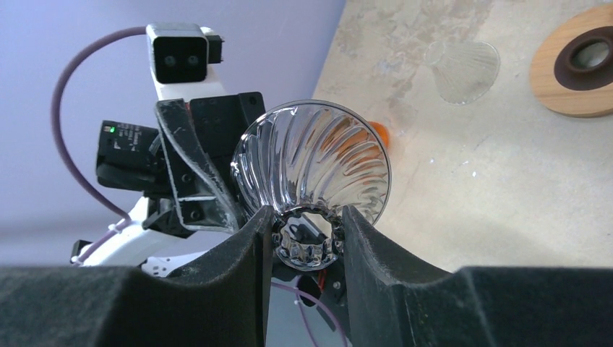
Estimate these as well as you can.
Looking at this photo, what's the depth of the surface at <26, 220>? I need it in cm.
63.8
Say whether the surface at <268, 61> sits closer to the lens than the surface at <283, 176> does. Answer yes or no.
No.
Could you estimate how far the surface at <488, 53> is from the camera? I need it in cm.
43.8
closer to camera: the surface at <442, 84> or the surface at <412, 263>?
surface at <412, 263>
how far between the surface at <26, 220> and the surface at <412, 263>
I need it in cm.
83.2
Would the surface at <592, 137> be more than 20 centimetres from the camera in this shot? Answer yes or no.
Yes.
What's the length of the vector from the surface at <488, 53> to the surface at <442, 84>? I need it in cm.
7.5
